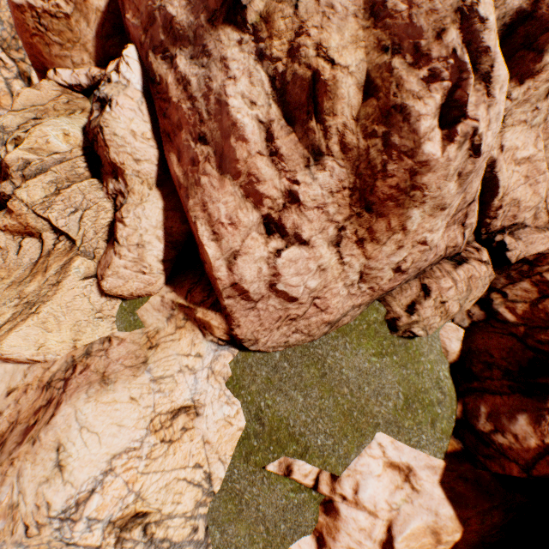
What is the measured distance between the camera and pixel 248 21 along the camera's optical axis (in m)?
4.64

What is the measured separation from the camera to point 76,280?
655cm

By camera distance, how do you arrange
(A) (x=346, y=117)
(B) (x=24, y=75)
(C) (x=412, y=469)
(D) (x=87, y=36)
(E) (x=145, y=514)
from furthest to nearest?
(B) (x=24, y=75)
(D) (x=87, y=36)
(C) (x=412, y=469)
(E) (x=145, y=514)
(A) (x=346, y=117)

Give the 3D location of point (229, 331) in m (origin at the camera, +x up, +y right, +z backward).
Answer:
(-1.32, -1.04, -6.33)

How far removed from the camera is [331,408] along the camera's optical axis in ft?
20.4

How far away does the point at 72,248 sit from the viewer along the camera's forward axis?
680 cm

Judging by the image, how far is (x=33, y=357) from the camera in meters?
6.59

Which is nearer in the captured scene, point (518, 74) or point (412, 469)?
point (518, 74)

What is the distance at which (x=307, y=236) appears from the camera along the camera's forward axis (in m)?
5.05

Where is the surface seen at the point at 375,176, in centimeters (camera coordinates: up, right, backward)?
(157, 162, -440)

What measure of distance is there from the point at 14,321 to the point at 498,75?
408 inches

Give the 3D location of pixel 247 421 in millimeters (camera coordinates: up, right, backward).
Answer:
(-3471, -638, -6477)

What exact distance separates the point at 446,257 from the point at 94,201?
8605 millimetres

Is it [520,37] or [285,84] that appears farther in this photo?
[520,37]

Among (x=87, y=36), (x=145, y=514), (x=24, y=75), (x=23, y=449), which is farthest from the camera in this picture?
(x=24, y=75)

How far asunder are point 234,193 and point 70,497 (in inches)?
229

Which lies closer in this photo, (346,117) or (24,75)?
(346,117)

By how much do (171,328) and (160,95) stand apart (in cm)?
512

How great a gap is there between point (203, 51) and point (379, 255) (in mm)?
4997

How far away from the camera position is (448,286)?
6340 mm

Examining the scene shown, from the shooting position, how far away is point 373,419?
6.18 m

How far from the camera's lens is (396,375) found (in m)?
6.30

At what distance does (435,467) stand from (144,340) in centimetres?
721
